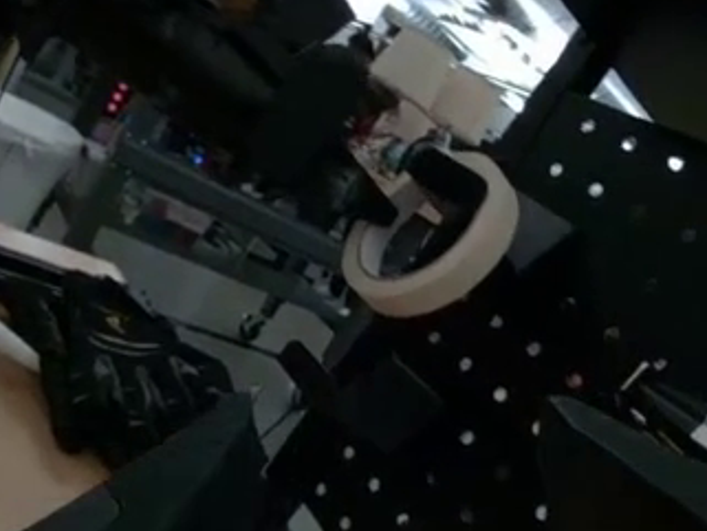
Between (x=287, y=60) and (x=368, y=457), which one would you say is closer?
(x=287, y=60)

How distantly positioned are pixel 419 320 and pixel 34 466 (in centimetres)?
25.4

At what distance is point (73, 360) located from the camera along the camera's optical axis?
1.589 feet

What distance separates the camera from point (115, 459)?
0.46 meters

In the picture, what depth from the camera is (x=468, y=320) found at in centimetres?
44.0

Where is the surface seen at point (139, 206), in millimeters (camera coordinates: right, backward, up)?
(-679, -2240, 187)

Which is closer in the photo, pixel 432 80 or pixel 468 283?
pixel 468 283

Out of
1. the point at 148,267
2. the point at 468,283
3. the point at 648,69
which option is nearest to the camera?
the point at 468,283

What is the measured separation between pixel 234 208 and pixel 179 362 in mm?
1948

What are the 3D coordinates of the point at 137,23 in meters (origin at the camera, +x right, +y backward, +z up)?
(-0.109, -0.358, 0.121)

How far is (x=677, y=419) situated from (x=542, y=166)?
0.647ft

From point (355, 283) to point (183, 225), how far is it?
82.31 inches

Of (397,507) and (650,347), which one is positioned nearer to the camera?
(650,347)

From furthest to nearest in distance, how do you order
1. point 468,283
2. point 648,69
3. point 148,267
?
point 148,267 → point 648,69 → point 468,283

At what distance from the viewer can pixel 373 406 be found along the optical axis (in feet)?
1.47

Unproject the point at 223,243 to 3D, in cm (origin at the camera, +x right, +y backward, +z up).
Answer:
(-46.6, -253.1, 7.6)

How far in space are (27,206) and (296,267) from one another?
101.8 centimetres

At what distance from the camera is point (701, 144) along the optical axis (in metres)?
0.39

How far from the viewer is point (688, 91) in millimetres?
387

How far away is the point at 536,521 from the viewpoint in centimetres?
37.0

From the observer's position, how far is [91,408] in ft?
1.49

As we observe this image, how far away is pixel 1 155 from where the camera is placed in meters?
1.91

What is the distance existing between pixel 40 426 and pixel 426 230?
11.08 inches
